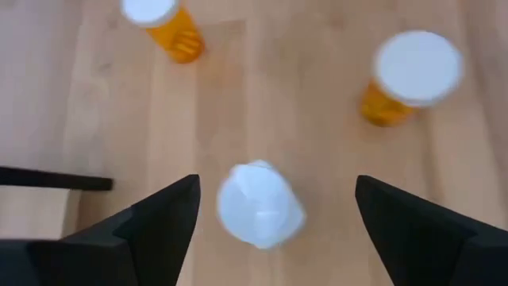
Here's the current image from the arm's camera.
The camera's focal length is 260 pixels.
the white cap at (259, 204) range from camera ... 13 centimeters
